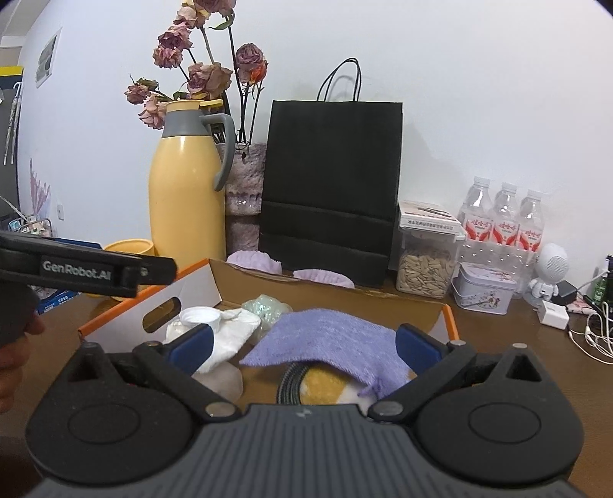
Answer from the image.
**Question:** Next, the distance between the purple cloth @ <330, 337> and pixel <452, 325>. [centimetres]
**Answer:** 13 centimetres

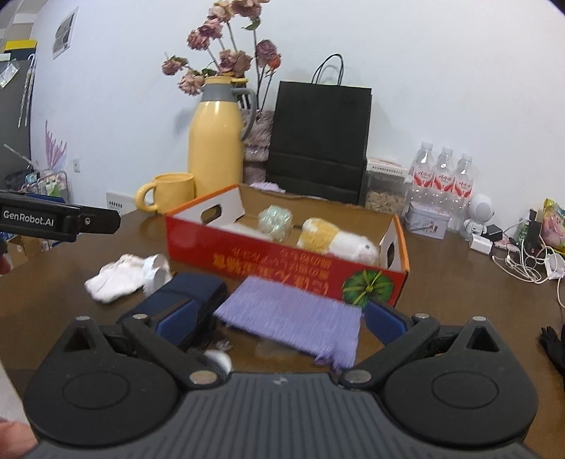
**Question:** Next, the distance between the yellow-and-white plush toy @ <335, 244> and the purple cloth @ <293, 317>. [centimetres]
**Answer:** 15 centimetres

